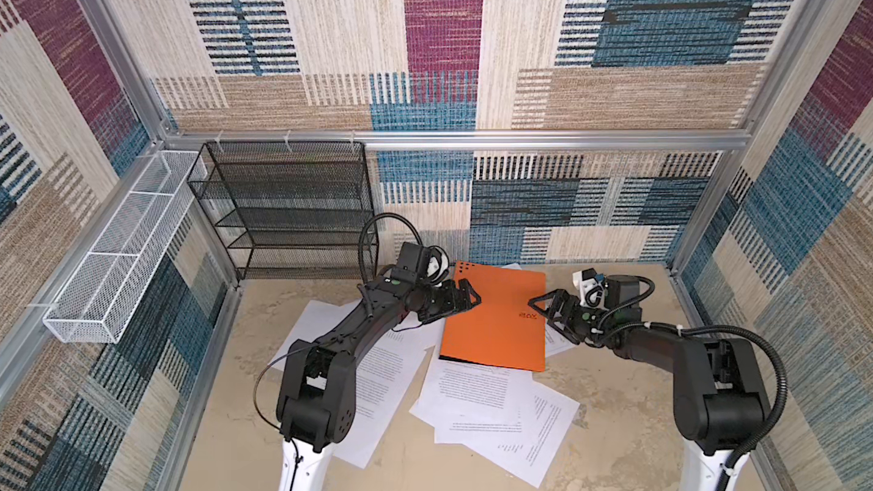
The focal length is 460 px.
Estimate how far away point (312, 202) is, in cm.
111.4
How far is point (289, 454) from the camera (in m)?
0.629
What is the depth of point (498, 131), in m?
0.968
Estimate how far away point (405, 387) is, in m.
1.007
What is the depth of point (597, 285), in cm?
96.3
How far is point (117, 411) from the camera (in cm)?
82.1
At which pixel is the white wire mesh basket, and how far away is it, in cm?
(93, 304), 71.3 cm
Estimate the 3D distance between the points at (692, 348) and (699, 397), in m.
0.064
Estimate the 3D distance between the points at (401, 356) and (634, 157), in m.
0.687
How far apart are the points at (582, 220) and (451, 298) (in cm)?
47.2
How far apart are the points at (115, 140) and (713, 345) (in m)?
1.035
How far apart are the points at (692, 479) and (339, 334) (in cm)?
51.4
